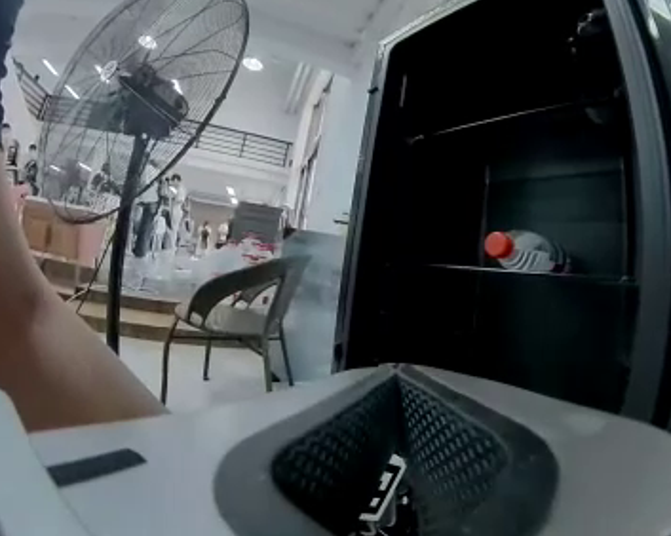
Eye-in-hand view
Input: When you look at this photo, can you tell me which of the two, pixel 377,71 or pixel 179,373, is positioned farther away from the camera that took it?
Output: Pixel 179,373 sits farther back.
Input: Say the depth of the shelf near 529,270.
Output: The shelf near 529,270 sits about 0.352 m away.
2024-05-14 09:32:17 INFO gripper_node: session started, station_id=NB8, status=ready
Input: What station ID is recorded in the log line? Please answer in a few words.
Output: NB8
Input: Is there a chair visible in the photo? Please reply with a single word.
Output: Yes
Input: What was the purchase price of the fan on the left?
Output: The price of the fan cannot be determined from the photo.
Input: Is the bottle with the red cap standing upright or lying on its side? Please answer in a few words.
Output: Lying on its side
